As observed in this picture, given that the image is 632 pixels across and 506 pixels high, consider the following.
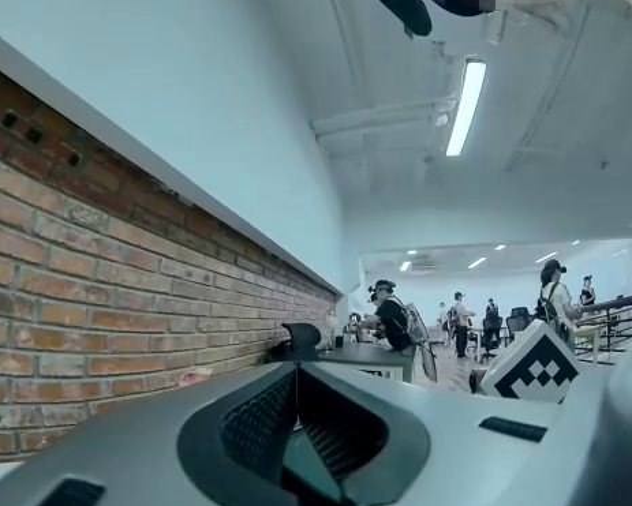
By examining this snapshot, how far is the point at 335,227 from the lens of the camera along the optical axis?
101.05 inches

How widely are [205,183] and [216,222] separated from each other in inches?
9.93

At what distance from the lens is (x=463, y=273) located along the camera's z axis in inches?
183.13

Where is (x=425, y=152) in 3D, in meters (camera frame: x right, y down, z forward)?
(1.372, -1.267, 2.306)

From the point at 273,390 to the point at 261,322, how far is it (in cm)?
106.9

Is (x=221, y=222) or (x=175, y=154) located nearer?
(x=175, y=154)

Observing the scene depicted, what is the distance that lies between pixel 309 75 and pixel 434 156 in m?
1.73

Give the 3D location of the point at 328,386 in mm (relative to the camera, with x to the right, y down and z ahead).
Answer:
(6, 59, 81)

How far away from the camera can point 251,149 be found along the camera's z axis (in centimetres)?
83.2

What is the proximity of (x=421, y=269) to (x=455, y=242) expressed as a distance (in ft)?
7.31

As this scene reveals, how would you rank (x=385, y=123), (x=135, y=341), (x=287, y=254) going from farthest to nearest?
(x=385, y=123), (x=287, y=254), (x=135, y=341)

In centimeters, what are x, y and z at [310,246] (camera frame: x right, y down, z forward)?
(-4.1, -5.2, 155.5)

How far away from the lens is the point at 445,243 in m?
2.91

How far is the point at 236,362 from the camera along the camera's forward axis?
0.83 m

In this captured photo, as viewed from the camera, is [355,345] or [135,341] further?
[355,345]

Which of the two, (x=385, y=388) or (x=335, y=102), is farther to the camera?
(x=335, y=102)

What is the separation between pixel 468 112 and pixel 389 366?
8.039 feet

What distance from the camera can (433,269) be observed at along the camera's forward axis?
488.0 cm

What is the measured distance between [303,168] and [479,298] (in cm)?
533.1

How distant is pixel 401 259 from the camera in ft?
16.64

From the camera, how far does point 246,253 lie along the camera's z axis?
985 mm

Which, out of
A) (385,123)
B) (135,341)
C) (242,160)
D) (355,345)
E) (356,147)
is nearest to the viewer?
(135,341)

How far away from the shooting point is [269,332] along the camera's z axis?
114.2 centimetres
